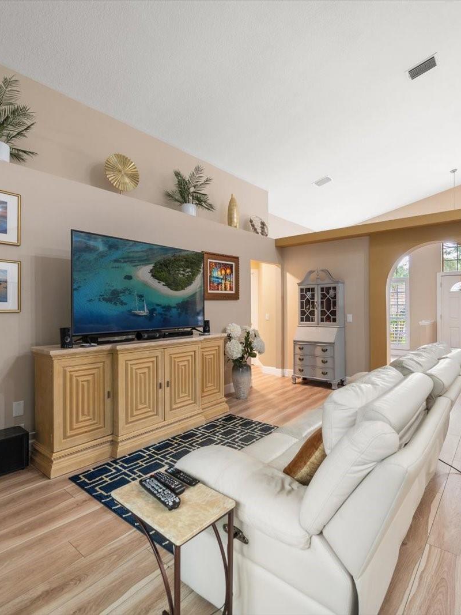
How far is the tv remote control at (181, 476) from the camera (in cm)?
133.8
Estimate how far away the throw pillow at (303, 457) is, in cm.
139.0
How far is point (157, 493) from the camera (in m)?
1.19
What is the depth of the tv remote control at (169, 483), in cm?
127.1
